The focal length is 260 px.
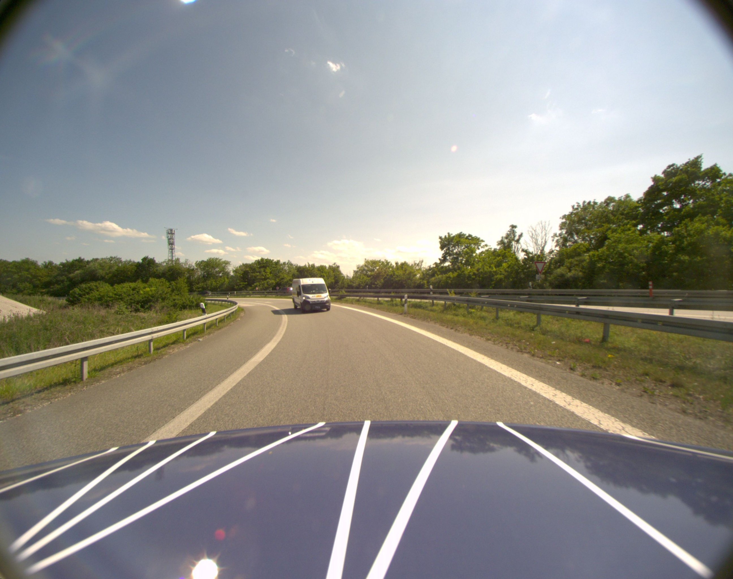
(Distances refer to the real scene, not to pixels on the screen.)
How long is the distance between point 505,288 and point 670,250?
10125mm

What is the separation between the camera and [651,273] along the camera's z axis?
51.4 ft

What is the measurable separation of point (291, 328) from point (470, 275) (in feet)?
74.3

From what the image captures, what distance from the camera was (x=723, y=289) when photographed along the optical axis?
12.5 meters

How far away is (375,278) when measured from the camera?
46847 mm

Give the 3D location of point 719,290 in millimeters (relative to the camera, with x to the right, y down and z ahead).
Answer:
(17163, -84, 12578)

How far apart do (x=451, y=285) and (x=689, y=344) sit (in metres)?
28.0

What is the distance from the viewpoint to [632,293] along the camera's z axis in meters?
14.3

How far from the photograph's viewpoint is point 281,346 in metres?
8.11

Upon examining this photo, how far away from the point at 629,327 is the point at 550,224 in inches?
1064

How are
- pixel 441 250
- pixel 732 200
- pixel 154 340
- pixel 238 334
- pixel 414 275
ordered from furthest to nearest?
pixel 441 250
pixel 414 275
pixel 732 200
pixel 238 334
pixel 154 340

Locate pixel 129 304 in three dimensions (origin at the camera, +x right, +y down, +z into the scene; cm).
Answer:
(-2668, 134, 2880)

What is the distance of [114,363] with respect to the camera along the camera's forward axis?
725cm

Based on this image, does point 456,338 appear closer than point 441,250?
Yes

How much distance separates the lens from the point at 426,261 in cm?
4562

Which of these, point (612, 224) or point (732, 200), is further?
point (612, 224)

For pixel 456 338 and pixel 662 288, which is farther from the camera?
pixel 662 288

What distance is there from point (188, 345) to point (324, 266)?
61.1 m

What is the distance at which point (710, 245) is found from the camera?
13.2 m

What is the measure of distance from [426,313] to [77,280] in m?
112

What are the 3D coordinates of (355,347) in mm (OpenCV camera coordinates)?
(-358, 1561, 7362)

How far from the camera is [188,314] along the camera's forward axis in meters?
26.0

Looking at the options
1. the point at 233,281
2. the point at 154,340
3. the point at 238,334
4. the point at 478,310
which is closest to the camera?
the point at 154,340
